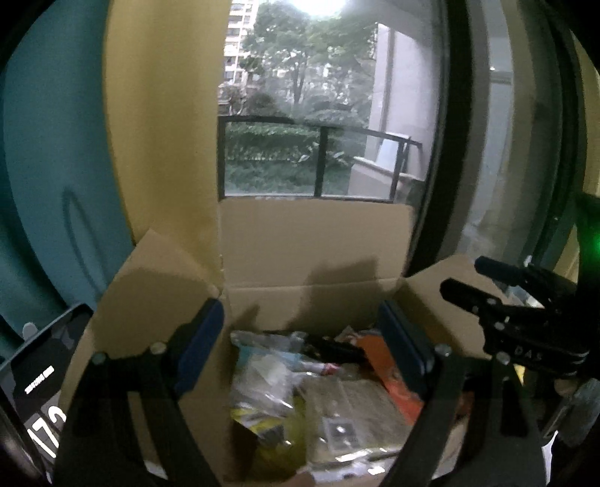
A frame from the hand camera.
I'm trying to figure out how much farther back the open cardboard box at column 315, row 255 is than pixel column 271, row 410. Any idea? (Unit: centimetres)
11.9
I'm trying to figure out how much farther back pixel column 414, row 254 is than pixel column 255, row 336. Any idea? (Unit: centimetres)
14.2
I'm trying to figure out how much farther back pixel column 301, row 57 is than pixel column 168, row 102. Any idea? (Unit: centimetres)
8.9
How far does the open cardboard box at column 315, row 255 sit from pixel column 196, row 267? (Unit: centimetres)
14.3
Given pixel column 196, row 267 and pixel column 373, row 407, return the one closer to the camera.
pixel column 373, row 407
